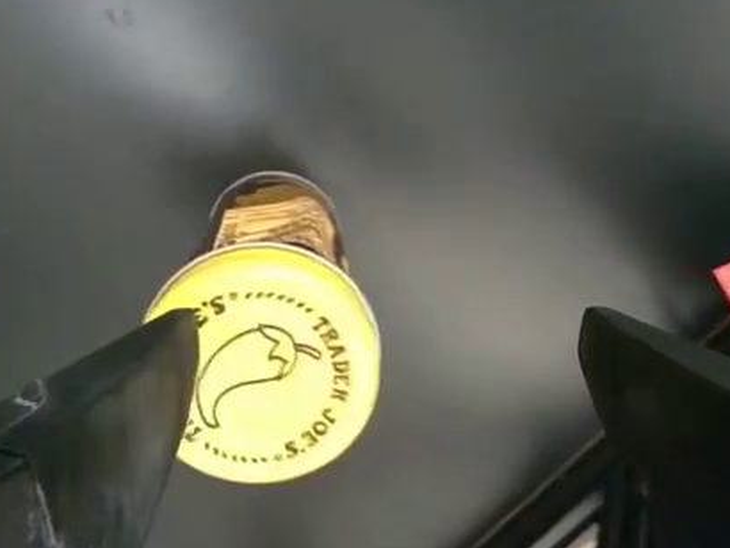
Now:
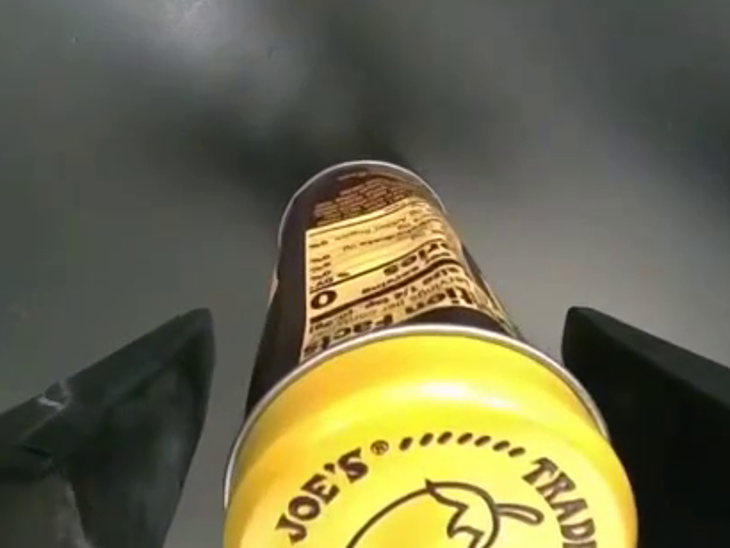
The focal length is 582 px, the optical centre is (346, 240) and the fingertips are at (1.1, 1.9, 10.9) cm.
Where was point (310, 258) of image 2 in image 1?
[224, 224]
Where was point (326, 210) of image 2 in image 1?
[243, 200]
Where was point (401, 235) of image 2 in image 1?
[288, 215]
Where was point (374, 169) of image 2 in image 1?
[283, 178]
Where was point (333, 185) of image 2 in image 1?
[252, 186]
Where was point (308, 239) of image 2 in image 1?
[226, 214]
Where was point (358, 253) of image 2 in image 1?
[257, 223]
